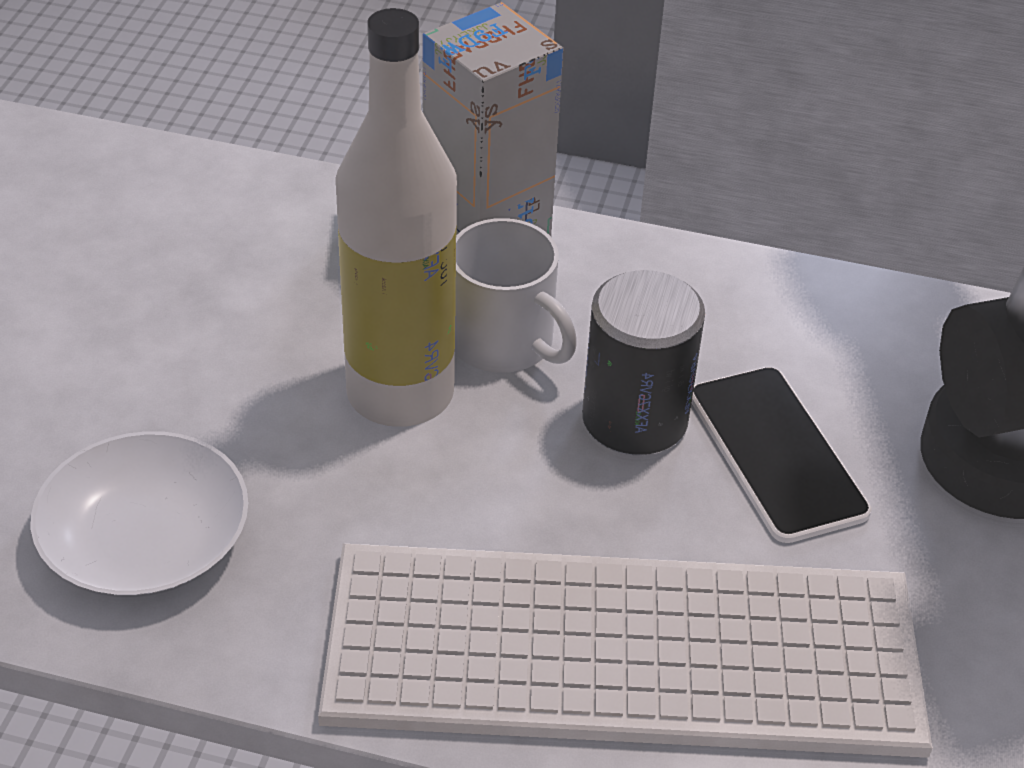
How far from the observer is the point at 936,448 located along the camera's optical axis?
3.722ft

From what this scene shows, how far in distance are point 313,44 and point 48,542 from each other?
2.192m

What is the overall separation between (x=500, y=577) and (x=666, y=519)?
0.127 metres

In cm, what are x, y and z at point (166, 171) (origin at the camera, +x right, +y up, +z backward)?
(-27.7, 17.0, -135.9)

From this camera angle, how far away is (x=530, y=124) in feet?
3.862

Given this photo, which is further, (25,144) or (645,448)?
(25,144)

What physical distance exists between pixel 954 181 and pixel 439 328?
1.412m

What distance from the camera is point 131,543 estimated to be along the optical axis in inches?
42.70

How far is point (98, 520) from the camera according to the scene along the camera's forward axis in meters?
1.097

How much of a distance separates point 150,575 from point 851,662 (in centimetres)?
43.7

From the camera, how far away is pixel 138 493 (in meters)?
1.114

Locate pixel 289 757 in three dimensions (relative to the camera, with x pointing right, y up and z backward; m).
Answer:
(-0.132, -0.222, -1.009)

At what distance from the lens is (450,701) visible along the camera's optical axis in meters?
0.993

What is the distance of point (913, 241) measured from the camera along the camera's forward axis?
2.434 meters

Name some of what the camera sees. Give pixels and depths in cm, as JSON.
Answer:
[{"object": "can", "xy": [642, 361], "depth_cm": 109.0}, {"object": "phone", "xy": [779, 455], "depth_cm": 115.2}]

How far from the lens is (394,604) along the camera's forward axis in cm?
104.1

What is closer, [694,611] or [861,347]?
[694,611]
